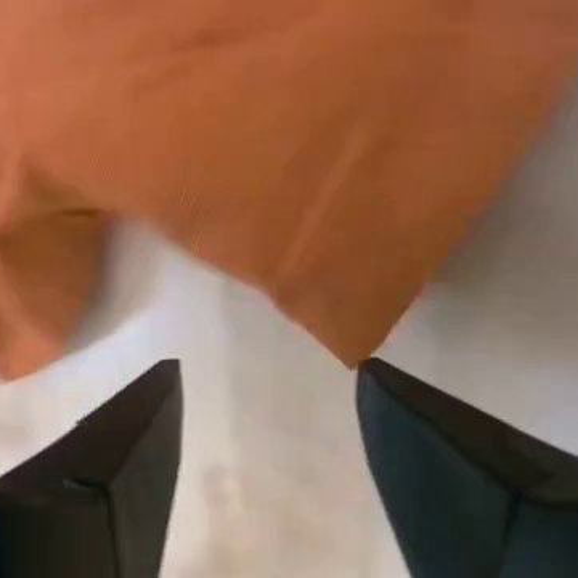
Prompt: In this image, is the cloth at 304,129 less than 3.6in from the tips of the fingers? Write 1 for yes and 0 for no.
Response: 1

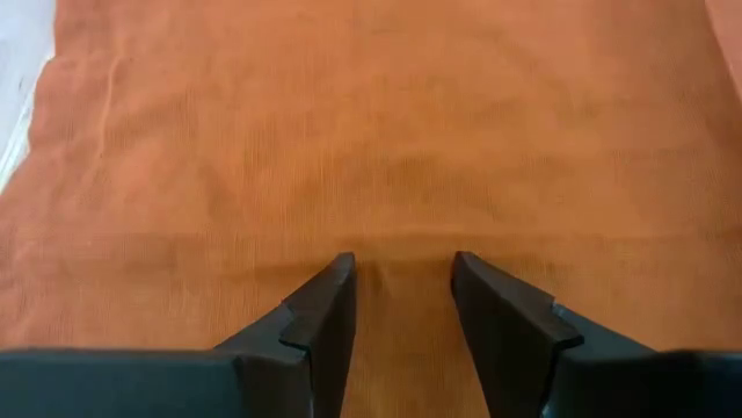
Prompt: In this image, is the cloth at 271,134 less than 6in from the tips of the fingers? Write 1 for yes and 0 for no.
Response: 1

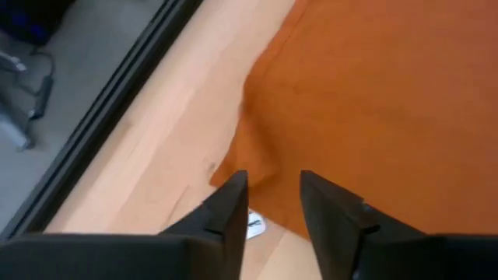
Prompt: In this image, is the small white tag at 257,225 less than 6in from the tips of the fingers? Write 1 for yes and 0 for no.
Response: 1

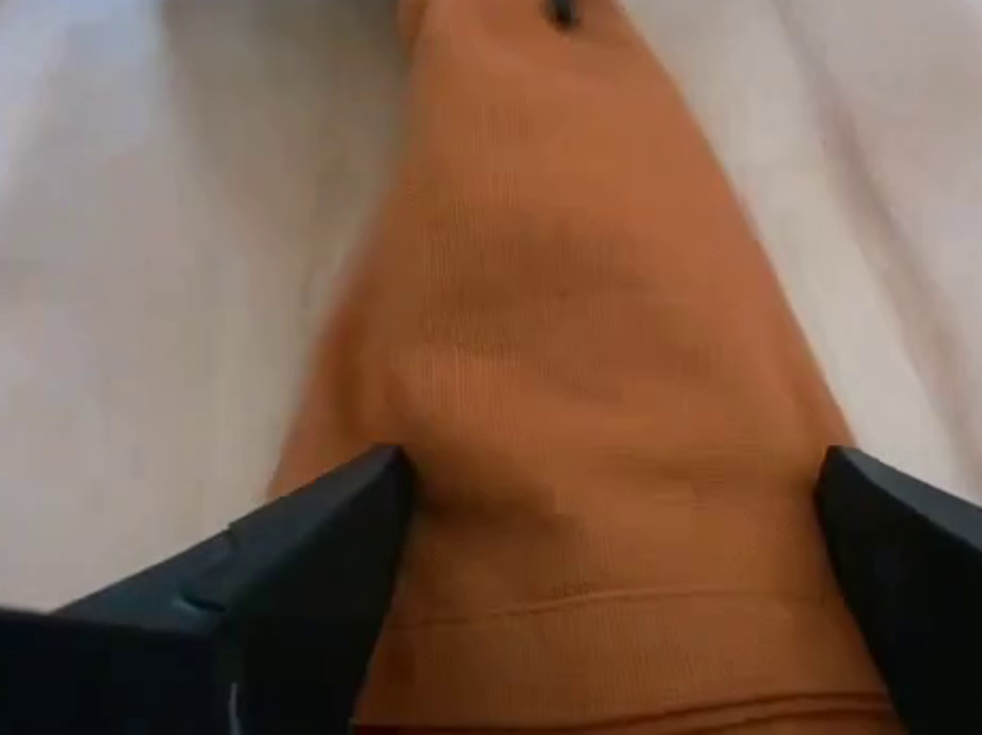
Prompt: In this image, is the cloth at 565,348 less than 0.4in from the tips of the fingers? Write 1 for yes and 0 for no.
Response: 0

